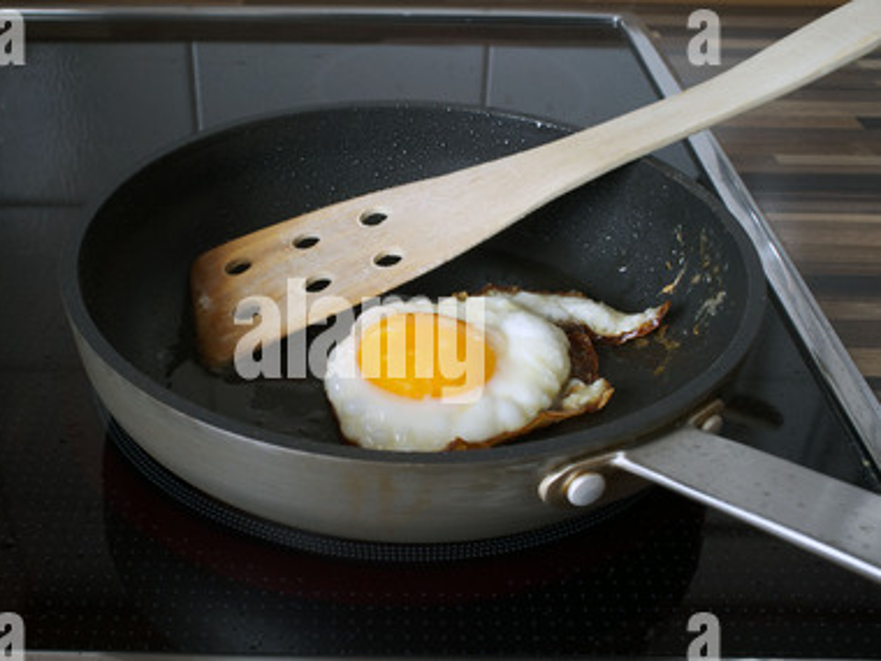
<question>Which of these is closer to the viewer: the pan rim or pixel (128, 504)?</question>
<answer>pan rim</answer>
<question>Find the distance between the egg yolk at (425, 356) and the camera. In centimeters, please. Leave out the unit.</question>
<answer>55.8</answer>
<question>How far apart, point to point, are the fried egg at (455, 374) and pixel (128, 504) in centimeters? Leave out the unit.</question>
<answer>12.0</answer>
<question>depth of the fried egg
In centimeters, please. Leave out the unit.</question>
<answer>55.5</answer>
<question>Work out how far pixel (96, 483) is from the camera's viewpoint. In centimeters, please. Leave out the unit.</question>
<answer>53.8</answer>
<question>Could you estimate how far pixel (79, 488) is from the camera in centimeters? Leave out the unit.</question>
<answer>53.7</answer>
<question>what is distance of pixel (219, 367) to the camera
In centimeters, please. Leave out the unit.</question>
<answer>58.3</answer>
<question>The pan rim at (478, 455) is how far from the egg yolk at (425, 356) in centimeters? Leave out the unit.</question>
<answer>10.5</answer>
